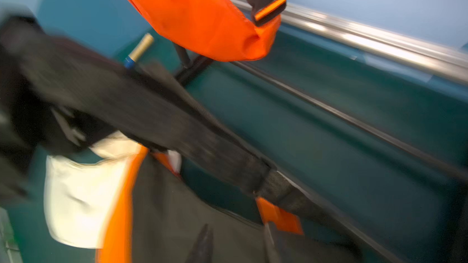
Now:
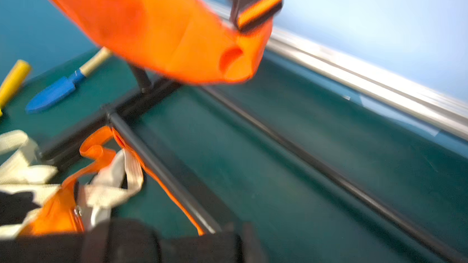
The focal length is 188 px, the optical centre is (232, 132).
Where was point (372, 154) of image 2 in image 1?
[374, 100]
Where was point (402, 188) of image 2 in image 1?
[397, 123]
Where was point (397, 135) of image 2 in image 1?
[396, 84]
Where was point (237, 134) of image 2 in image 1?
[263, 95]
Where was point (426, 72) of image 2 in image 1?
[418, 27]
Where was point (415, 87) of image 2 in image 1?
[409, 41]
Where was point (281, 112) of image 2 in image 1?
[297, 75]
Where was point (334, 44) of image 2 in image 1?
[341, 12]
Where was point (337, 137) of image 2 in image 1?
[345, 90]
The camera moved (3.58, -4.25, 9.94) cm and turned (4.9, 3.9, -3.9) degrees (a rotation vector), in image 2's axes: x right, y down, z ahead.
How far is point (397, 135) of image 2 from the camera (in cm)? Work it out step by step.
Match in image 1: (396, 84)
Lens distortion: small
Corrected for the turn = (396, 84) rotated by (-4.9, -3.9, 3.9) degrees = (375, 113)
Parallax in x = 375 - 397 = -22 px
Pixels from centre = 375 - 232 = 143 px
Depth = (focal length × move right - pixels from centre × move ahead) / parallax = (188 × 3.58 - 143 × 9.94) / (-22) = (673.04 - 1421.42) / (-22) = -748.38 / (-22) = 34.0 cm
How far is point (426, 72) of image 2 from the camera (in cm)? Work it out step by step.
Match in image 1: (418, 27)
Lens distortion: small, but non-square pixels can throw off triangulation
Estimated depth ≈ 28.3 cm
